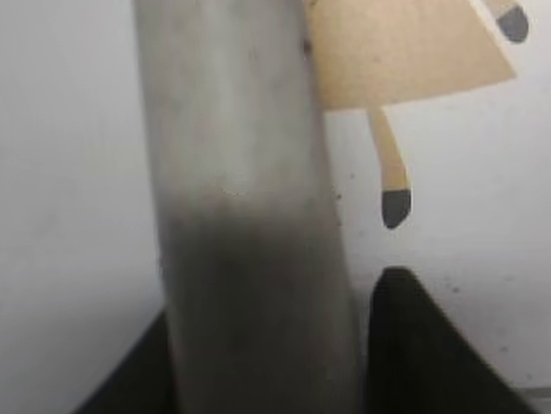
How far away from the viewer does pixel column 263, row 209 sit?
Seen from the camera, pixel column 263, row 209 lies at a depth of 8.6 cm.

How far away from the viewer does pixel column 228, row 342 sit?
Seen from the camera, pixel column 228, row 342 lies at a depth of 8.6 cm.

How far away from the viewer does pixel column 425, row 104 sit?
Seen from the camera, pixel column 425, row 104 lies at a depth of 15.2 cm.

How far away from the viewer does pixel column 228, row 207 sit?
Seen from the camera, pixel column 228, row 207 lies at a depth of 8.6 cm.

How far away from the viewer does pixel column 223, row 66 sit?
Seen from the camera, pixel column 223, row 66 lies at a depth of 8.8 cm.

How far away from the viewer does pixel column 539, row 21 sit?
Seen from the camera, pixel column 539, row 21 lies at a depth of 14.8 cm.

